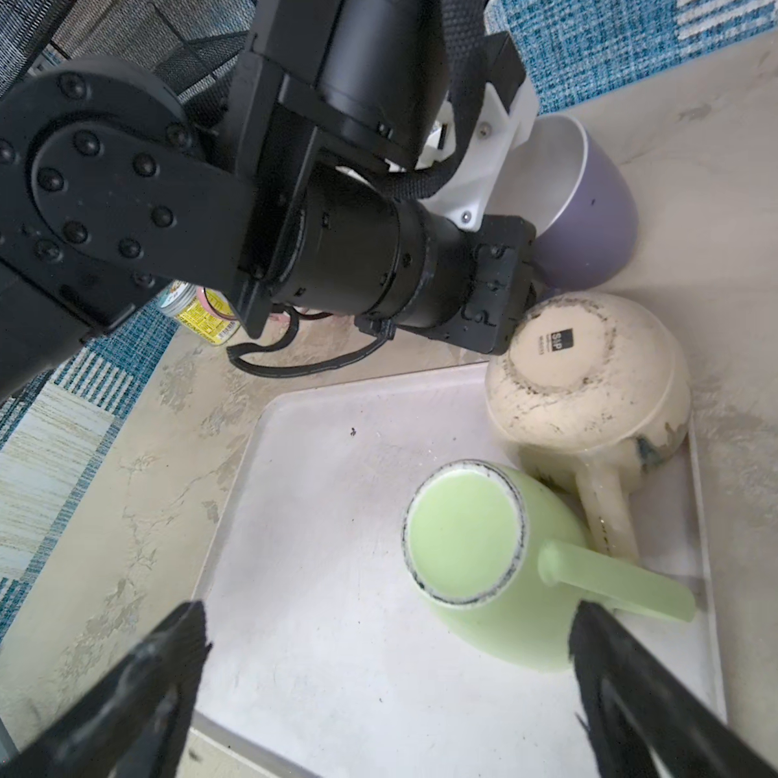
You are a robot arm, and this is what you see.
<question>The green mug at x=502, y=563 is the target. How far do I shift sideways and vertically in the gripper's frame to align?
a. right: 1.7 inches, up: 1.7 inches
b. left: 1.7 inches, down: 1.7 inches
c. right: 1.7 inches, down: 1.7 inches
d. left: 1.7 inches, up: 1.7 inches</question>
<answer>c.</answer>
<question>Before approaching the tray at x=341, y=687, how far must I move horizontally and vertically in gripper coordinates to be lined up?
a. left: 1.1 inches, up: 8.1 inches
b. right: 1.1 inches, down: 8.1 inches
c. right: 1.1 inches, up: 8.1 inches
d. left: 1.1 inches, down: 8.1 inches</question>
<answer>d.</answer>
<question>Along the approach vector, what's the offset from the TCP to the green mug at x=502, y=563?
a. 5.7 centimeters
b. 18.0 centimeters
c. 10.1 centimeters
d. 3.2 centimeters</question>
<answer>a.</answer>
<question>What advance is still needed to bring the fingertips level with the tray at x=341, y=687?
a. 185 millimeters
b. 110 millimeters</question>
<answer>b.</answer>
